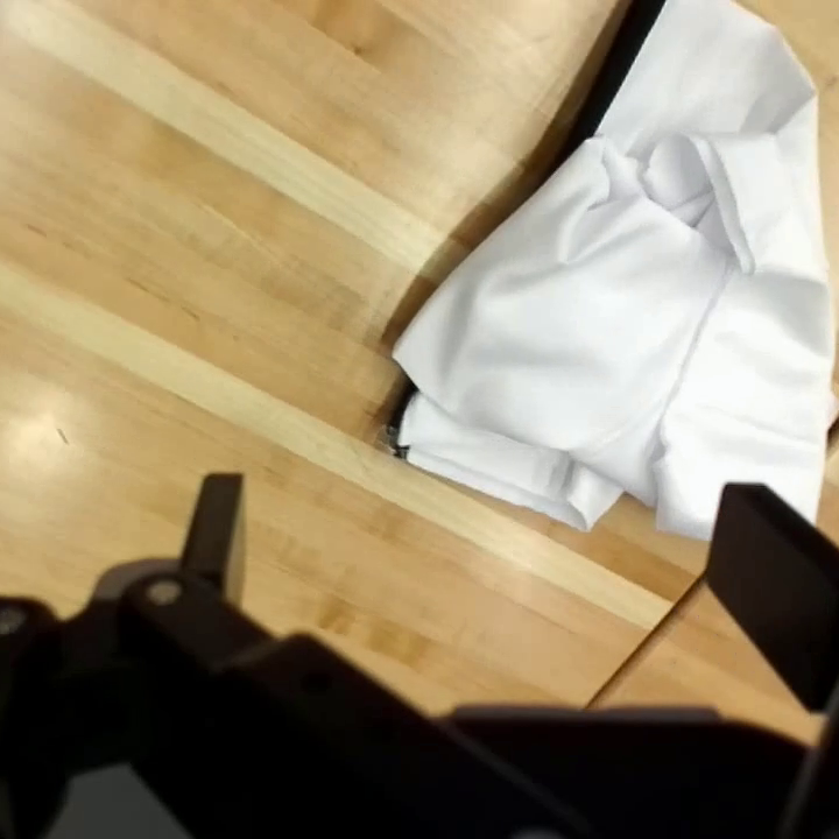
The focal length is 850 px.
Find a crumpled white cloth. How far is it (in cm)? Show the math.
Pixel: (606, 328)
Opposite edges: (475, 249), (829, 279)
Size in pixels = √((829 - 475)² + (279 - 249)²) = 355 px
Real size ≈ 19.3 cm
Distance from the camera = focal length × real size / size in pixels = 850 × 19.3 / 355 = 46.2 cm
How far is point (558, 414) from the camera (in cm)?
48.7
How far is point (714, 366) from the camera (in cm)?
49.9
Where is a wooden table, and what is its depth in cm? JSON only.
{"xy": [140, 290], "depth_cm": 47.0}
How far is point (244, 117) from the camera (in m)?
0.438
